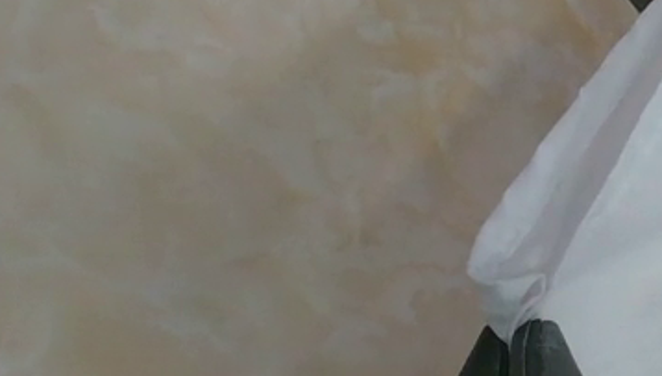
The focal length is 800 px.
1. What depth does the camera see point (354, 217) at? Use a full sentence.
From where the picture was taken, point (354, 217) is about 9.4 in away.
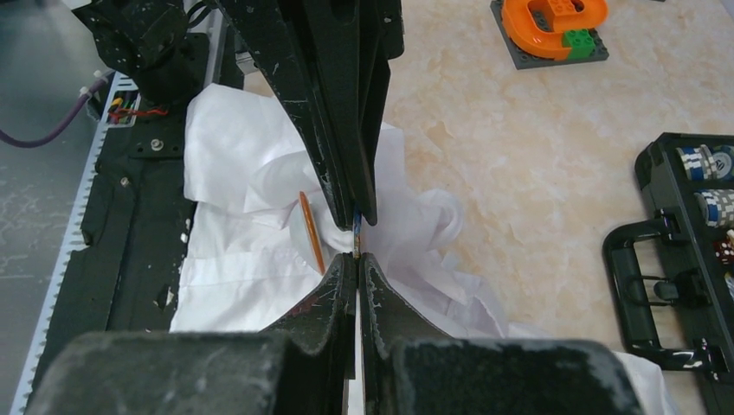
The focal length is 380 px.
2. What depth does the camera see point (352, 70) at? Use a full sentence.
From where the picture was taken, point (352, 70) is about 4.9 in away.
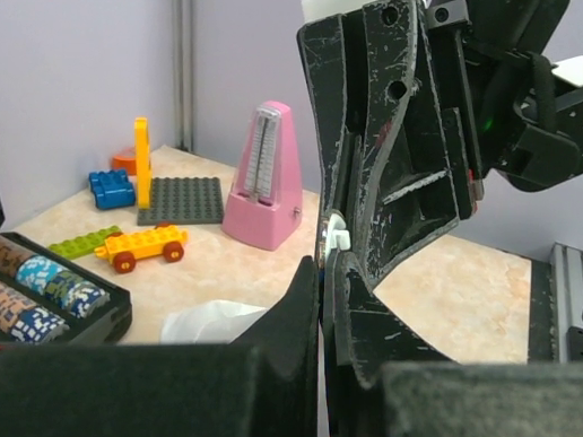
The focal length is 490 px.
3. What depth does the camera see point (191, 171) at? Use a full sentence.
From where the picture was taken, point (191, 171) is about 35.6 in away.
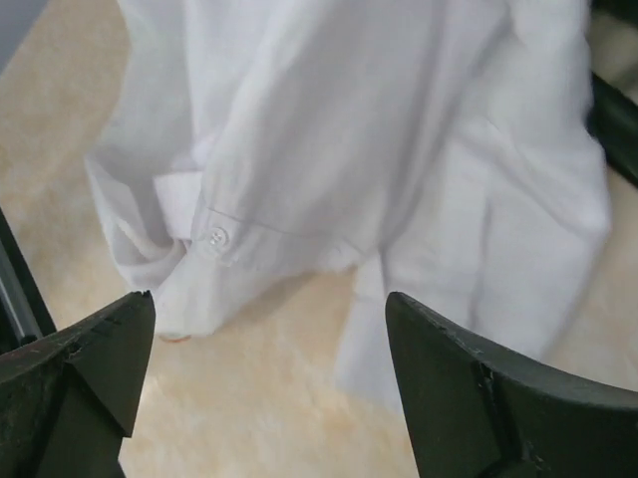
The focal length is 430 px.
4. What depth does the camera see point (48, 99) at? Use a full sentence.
From where the picture was taken, point (48, 99) is about 17.5 in away.
